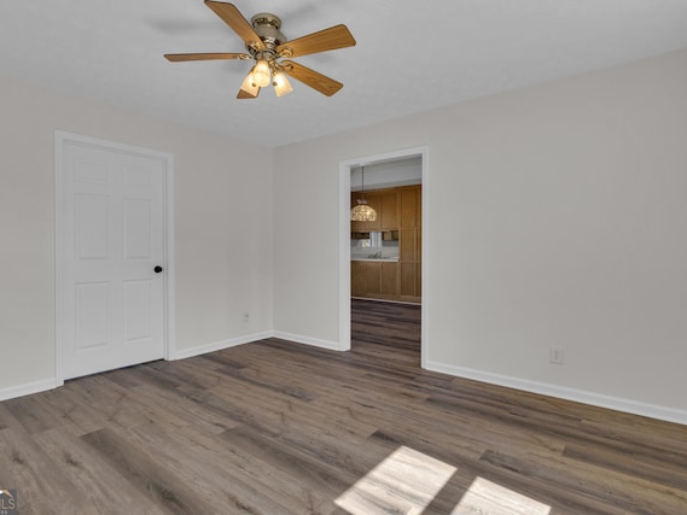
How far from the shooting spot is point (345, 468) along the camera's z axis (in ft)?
6.79

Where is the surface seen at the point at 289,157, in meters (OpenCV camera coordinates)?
(-0.69, -1.26, 4.86)

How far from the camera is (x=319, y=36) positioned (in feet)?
6.61

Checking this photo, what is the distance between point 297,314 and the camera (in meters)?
4.83

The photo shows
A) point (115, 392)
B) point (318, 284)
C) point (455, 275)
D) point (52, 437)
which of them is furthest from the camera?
point (318, 284)

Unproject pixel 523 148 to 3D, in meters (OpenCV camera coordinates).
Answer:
(1.47, -0.89, 3.26)

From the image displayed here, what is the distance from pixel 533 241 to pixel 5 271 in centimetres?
413

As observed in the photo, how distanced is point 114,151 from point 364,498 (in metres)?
3.54

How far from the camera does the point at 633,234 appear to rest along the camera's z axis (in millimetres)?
2844

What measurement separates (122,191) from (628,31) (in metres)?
4.09

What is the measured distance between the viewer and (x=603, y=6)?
2201mm

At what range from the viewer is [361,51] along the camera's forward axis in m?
2.61

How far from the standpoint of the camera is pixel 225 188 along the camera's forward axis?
446cm

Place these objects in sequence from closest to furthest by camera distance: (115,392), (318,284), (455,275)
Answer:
(115,392)
(455,275)
(318,284)

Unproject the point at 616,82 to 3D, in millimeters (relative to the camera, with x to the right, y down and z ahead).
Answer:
(1961, -1262, 2897)

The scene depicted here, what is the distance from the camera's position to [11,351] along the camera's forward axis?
9.48 ft

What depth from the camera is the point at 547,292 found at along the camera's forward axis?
316 cm

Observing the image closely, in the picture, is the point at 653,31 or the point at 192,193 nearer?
the point at 653,31

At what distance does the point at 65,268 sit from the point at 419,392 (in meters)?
3.15

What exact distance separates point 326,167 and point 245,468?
10.9ft

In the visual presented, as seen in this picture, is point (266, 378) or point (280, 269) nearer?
point (266, 378)

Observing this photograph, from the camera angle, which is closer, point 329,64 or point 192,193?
point 329,64

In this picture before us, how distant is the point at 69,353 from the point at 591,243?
433 centimetres
